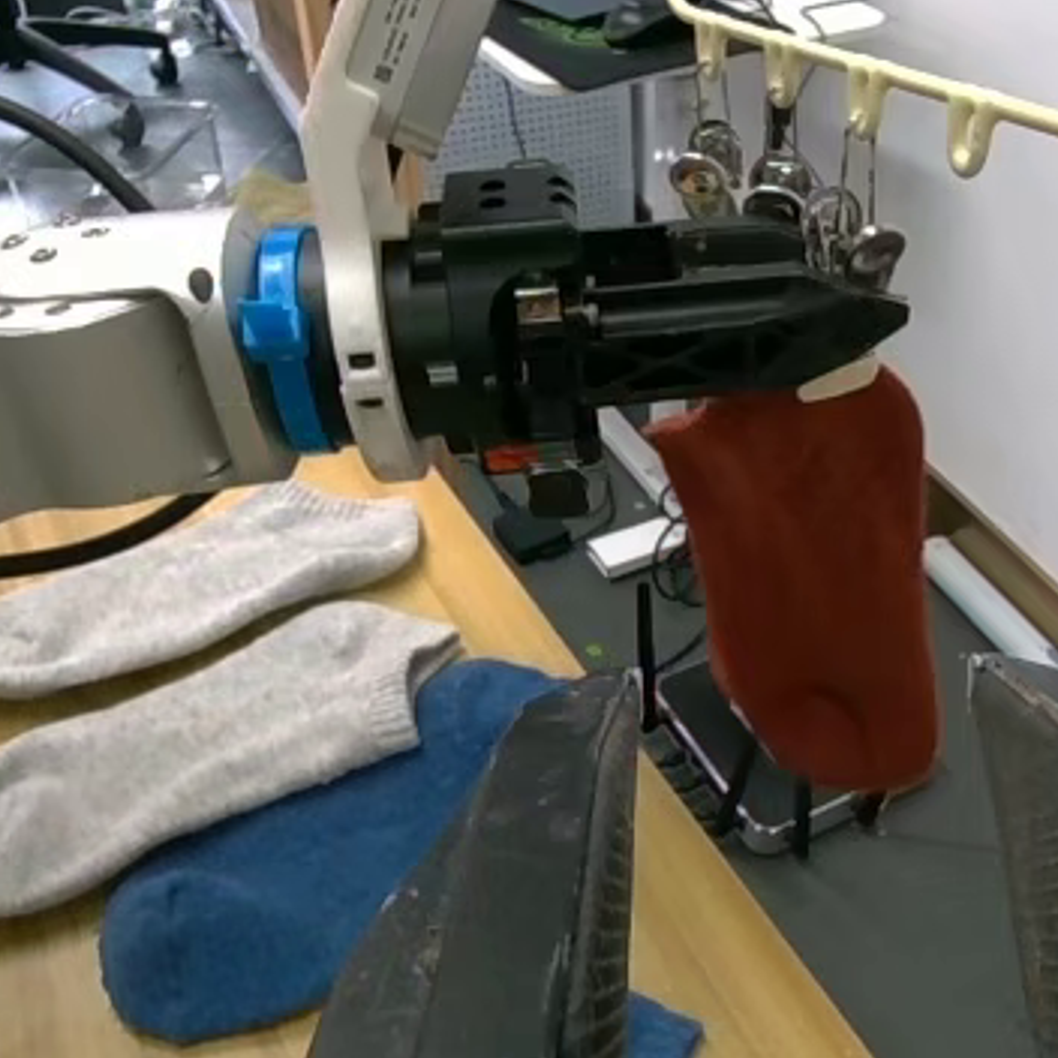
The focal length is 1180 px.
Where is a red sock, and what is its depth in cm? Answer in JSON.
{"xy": [804, 494], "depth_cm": 32.5}
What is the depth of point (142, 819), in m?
0.39
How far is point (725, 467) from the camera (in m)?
0.32
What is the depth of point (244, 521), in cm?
51.8
